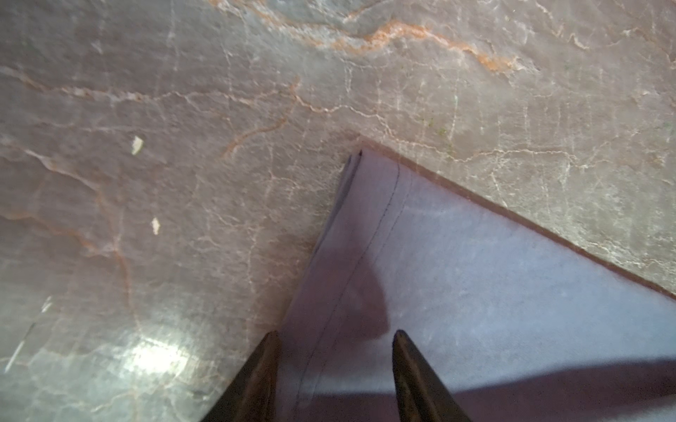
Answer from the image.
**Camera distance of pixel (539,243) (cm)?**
about 12.5 centimetres

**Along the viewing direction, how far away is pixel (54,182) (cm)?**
about 8.4 centimetres

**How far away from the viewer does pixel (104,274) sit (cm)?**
about 8.7 centimetres

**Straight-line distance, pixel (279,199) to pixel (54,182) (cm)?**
about 7.8 centimetres

